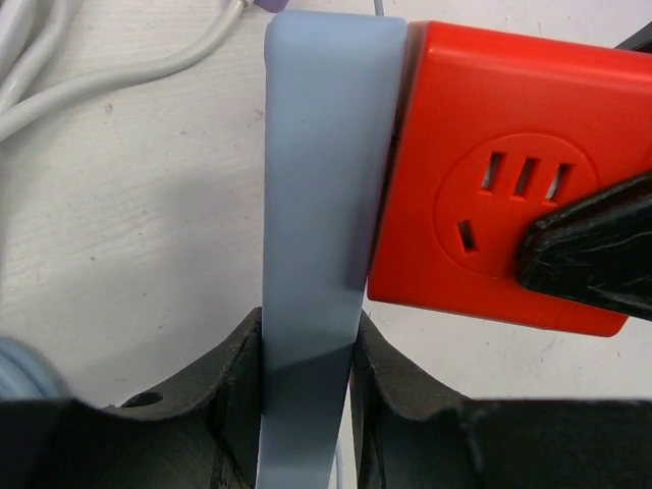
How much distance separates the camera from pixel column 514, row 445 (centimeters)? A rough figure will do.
3
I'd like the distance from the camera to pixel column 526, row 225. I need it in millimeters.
77
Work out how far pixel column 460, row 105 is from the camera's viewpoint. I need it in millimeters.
68
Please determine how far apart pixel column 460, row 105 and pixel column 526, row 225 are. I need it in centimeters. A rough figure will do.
3
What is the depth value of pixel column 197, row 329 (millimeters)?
202
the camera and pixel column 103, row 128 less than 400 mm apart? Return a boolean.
true
